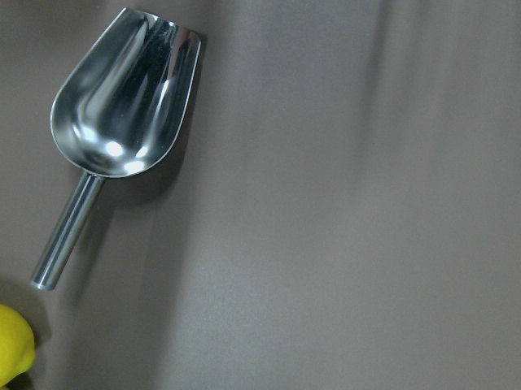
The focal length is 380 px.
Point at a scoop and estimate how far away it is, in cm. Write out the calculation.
Pixel: (123, 88)
Endpoints: (52, 108), (134, 174)
Span in pixels = √((134 − 52)² + (174 − 108)²) = 105 px
Actual span ≈ 8.1 cm
Depth = focal length × actual span / span in pixels = 380 × 8.1 / 105 = 29.3 cm
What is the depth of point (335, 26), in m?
0.332
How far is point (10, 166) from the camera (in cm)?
33.2
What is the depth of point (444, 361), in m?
0.346
